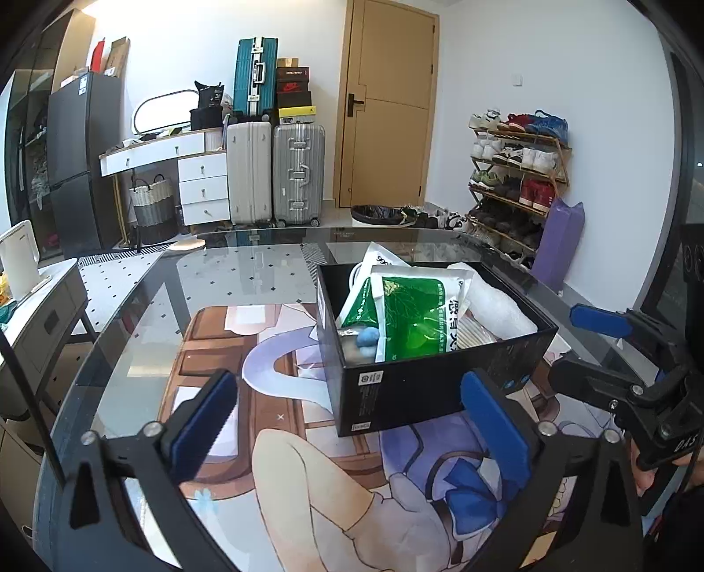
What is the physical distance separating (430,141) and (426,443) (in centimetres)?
274.4

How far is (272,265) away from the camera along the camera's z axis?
1.288 feet

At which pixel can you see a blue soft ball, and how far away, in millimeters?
[367, 337], 165 millimeters

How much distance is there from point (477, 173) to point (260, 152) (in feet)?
4.730

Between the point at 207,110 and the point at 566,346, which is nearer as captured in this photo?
the point at 566,346

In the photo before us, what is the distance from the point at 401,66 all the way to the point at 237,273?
8.328 feet

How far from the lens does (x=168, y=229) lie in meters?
1.594

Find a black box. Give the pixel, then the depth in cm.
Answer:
(418, 387), 15.4 cm

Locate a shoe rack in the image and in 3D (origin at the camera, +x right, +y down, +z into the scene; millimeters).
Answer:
[515, 175], at (1046, -742, 1372)

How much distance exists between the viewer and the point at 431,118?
214.4cm

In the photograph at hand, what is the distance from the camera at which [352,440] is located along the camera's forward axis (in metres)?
0.167

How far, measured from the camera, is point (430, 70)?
184.4cm

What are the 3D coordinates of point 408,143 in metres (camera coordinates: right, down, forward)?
(0.547, -1.407, 2.235)

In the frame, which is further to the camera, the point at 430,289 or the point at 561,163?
the point at 561,163

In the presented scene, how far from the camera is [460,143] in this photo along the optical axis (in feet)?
6.374

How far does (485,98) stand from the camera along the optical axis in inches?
59.27

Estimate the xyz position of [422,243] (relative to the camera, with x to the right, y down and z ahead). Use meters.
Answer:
(0.148, -0.101, 0.538)

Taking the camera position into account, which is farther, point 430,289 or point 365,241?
point 365,241

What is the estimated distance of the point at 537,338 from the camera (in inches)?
6.48

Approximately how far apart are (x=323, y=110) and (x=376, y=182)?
2.759 feet
